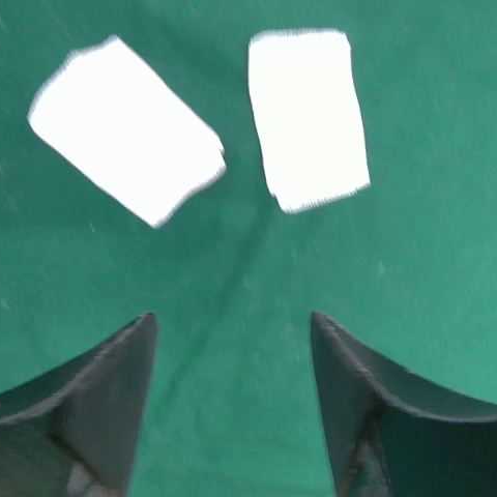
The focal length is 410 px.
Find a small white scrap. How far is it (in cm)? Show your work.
Location: (106, 111)
Opposite edges: (88, 178), (168, 88)
Apparent size = sqrt((168 - 88)**2 + (178 - 88)**2) = 120 px
Actual size ~ 5.0 cm
Depth = focal length * actual size / apparent size = 410 * 5.0 / 120 = 17.1 cm
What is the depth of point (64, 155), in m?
0.164
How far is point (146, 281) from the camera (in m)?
0.198
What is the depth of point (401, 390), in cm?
7.8
